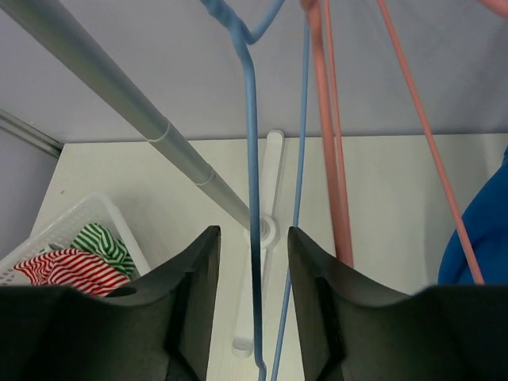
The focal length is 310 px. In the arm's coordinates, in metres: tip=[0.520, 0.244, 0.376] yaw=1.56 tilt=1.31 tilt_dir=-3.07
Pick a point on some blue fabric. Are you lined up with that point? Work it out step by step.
Blue fabric: pixel (486, 216)
Spot straight below the gripper: (325, 302)
Gap right in the image ~ 0.175 m
Gap up in the image ~ 0.060 m
Image right, in the arm's axes = (cos(yaw), sin(yaw)) = (cos(1.56), sin(1.56)) = (0.011, 1.000)
Image up, in the arm's axes = (-sin(yaw), cos(yaw)) = (-1.000, 0.011)
Move = gap right * image right + gap up * image up = 0.175 * (0.011, 1.000) + 0.060 * (-1.000, 0.011) = (-0.058, 0.176) m
Target = tip + move = (0.520, 0.244) + (-0.058, 0.176) = (0.462, 0.420) m
Distance to move = sqrt((-0.058)**2 + 0.176**2) = 0.185 m
Lined up (within 0.02 m)? 0.185 >= 0.02, so no
